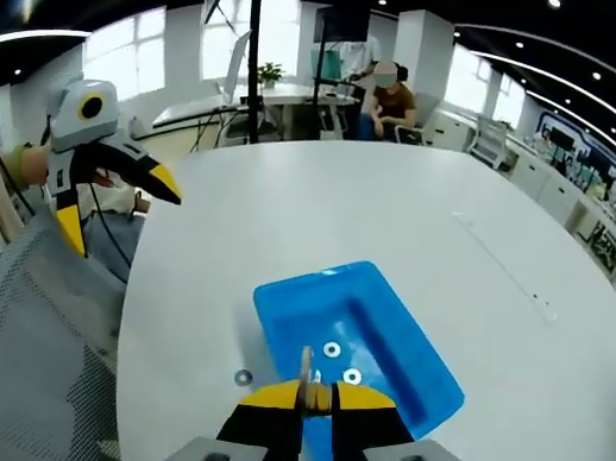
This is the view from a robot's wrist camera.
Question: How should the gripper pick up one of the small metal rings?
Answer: Close the fingertips gently on the ring's outer edges and lift it straight up.

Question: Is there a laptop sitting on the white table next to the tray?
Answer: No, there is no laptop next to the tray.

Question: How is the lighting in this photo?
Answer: Bright, with overexposed windows

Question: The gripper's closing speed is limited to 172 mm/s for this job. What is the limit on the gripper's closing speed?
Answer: The gripper's closing speed is limited to 172 mm/s.

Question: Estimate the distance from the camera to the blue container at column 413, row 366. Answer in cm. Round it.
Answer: 18cm.

